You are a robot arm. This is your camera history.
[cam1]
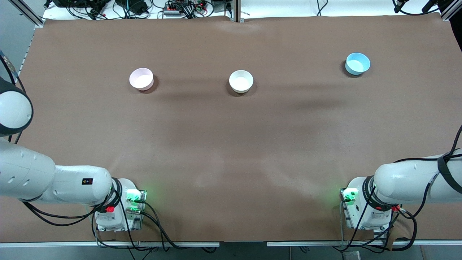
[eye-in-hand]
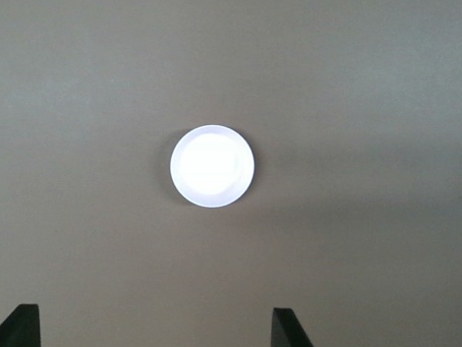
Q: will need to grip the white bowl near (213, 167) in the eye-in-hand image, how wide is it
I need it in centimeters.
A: 12.8 cm
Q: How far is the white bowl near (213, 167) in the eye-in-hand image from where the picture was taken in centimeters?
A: 60.7 cm
